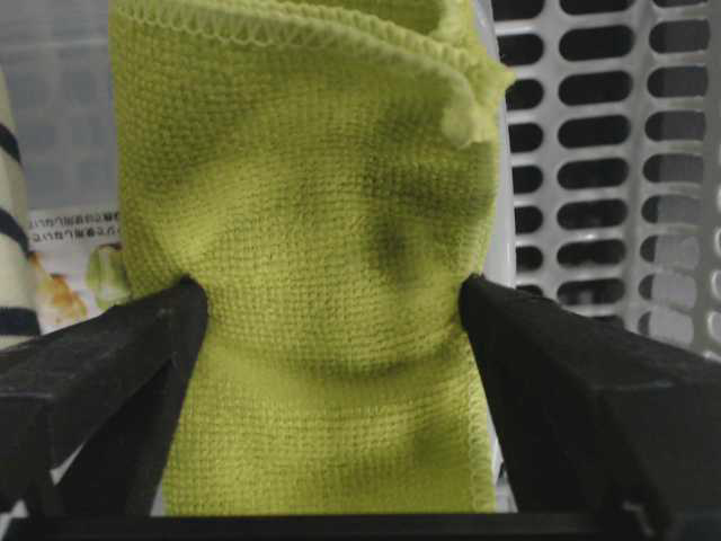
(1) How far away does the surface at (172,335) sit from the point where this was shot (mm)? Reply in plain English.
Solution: The surface at (172,335) sits about 138 millimeters away.
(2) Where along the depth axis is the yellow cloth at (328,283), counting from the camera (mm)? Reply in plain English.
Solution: Looks like 151 millimeters.
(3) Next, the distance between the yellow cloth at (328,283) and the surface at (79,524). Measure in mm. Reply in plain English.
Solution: I get 69 millimeters.
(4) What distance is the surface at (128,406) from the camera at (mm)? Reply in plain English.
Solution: The depth is 133 millimeters.
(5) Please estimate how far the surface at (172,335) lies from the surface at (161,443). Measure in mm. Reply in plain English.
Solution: Roughly 20 millimeters.
